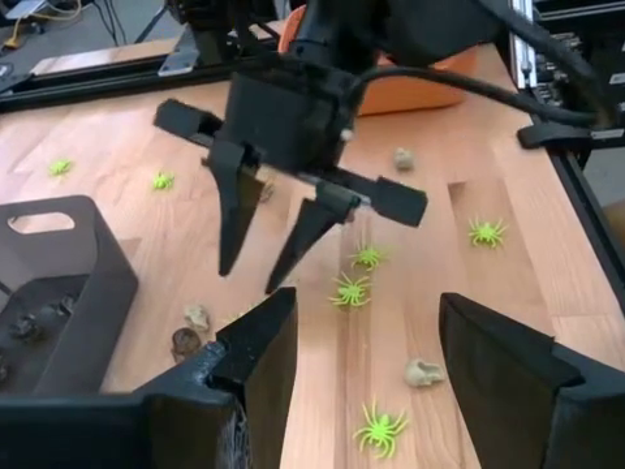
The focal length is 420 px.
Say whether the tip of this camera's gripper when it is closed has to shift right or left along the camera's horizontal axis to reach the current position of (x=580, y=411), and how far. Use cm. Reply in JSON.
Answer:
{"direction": "right", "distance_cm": 2.1}

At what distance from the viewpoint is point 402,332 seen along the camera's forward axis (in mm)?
284

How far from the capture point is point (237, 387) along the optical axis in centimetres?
6.0

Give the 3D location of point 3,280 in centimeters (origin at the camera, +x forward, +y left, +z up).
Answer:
(36.9, 26.8, -4.0)

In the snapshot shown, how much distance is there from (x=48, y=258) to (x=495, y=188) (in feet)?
1.271

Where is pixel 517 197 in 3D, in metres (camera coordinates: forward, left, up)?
(0.345, -0.171, 0.031)

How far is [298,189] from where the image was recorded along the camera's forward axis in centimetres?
40.5

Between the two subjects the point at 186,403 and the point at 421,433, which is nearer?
the point at 186,403

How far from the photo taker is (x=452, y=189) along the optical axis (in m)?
0.365

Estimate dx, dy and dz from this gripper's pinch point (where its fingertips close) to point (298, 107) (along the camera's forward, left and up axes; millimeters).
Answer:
(99, 20, 82)

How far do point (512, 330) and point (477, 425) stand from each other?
21 millimetres

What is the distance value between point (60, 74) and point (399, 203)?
0.653 m

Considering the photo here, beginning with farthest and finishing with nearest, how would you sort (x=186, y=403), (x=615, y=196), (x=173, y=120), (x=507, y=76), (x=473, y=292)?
(x=615, y=196), (x=507, y=76), (x=473, y=292), (x=173, y=120), (x=186, y=403)

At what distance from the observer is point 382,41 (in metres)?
0.218

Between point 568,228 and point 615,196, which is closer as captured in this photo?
point 568,228

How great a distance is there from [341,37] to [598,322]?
0.238 metres

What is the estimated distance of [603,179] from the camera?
51.88 inches

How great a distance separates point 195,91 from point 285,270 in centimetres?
39.6

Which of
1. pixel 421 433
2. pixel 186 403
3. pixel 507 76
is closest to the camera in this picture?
pixel 186 403

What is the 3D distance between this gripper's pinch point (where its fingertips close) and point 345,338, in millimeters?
188

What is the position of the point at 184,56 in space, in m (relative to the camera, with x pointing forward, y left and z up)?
(0.606, 0.183, 0.254)

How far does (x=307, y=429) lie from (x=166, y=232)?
23.1 centimetres

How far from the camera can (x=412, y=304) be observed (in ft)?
0.974

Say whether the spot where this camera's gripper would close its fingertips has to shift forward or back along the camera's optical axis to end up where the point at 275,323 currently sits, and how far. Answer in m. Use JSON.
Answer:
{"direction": "back", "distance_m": 0.027}

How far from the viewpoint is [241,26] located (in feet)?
1.850

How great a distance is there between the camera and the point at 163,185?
44.7cm
